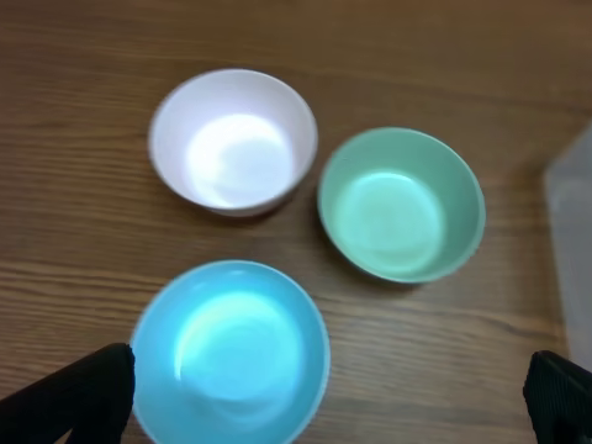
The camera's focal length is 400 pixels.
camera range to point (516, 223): 325 millimetres
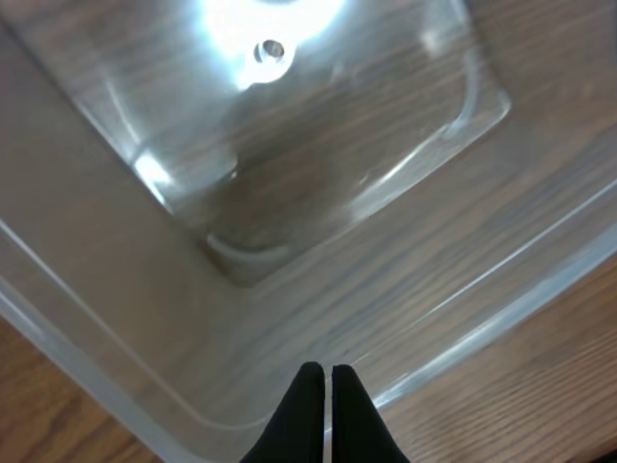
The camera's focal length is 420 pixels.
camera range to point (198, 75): 180 millimetres
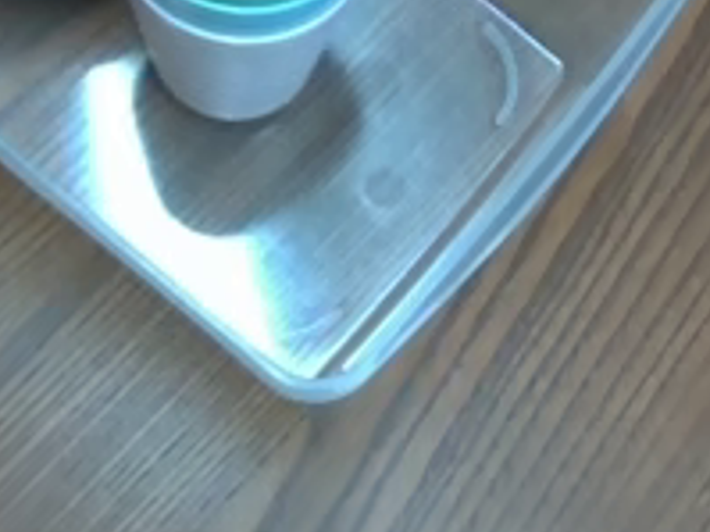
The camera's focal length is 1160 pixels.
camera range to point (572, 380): 402 millimetres
